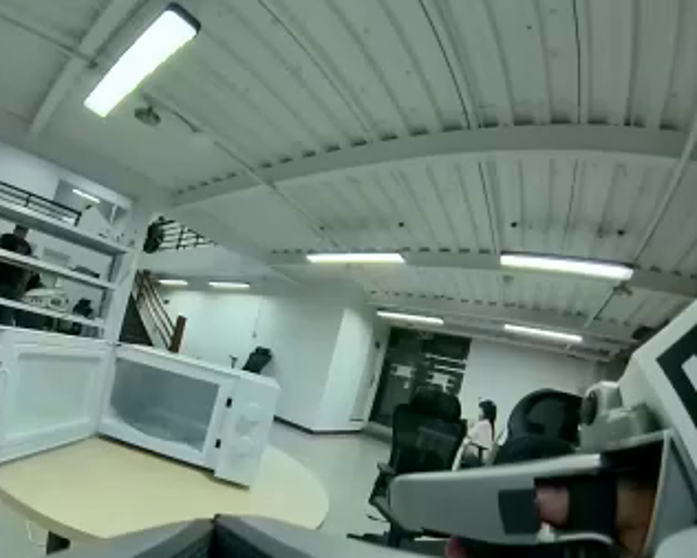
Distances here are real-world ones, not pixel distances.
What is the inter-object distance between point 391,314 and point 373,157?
316.3 centimetres

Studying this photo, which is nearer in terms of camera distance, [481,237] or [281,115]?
[281,115]

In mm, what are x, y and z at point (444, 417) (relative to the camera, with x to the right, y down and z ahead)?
(685, 888, 2219)

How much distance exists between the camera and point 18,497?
0.250 meters

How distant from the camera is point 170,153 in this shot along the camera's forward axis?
9.876ft

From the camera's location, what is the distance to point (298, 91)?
91.03 inches

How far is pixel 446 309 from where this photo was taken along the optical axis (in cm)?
545.9

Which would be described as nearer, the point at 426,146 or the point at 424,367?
the point at 426,146

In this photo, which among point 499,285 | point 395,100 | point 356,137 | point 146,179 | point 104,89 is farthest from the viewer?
point 499,285

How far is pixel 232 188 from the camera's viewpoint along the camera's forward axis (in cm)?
339.1

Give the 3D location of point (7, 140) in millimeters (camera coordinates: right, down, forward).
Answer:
(-3008, -1606, 2063)

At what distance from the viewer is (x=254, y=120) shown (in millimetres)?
2616

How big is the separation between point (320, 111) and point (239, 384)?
7.675 feet

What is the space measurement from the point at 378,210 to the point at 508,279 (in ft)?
6.697

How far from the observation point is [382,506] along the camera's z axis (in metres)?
1.046

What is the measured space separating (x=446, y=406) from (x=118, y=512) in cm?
221.5

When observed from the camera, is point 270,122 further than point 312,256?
No

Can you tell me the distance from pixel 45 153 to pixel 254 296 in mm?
3660

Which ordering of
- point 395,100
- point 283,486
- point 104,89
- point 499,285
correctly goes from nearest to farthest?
point 283,486 < point 104,89 < point 395,100 < point 499,285

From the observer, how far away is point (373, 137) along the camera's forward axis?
271.1 cm

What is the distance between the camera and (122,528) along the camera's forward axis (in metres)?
0.320

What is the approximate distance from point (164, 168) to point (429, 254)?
10.828 feet

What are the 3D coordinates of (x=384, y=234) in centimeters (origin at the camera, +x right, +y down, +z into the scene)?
(44.6, -53.5, 432.9)
